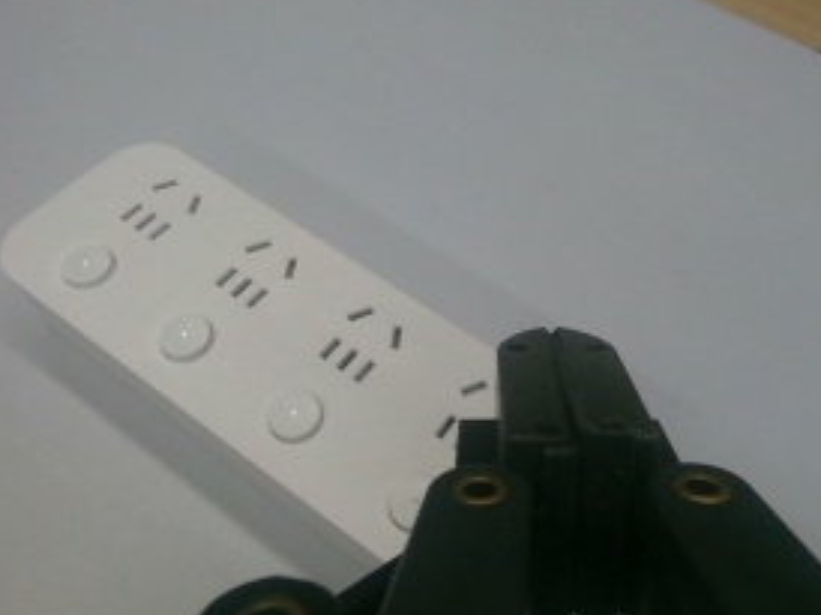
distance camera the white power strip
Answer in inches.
7.6 in
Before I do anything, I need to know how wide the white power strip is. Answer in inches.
2.6 in
